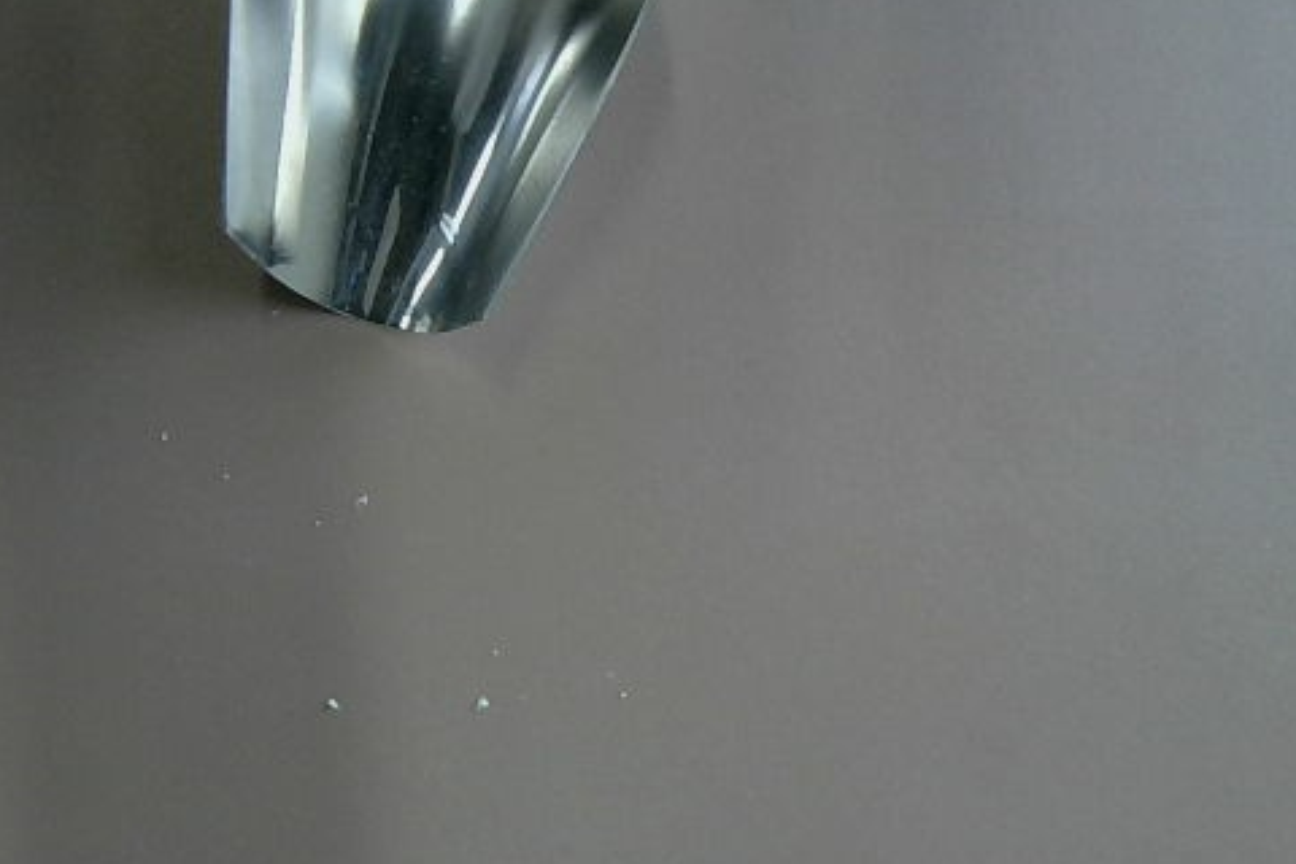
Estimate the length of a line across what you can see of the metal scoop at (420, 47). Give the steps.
Physical size ≈ 9.3 cm
Opposite edges: (225, 39), (624, 56)
Size in pixels = √((624 - 225)² + (56 - 39)²) = 399 px
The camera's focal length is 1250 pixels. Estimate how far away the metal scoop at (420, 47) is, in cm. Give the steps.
Distance from the camera = focal length × physical size / size in pixels = 1250 × 9.3 / 399 = 29.1 cm
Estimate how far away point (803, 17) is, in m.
0.332
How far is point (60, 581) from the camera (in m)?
0.328
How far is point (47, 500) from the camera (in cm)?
32.6
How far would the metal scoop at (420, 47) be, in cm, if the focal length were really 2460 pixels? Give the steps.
Distance from the camera = focal length × physical size / size in pixels = 2460 × 9.3 / 399 = 57.3 cm
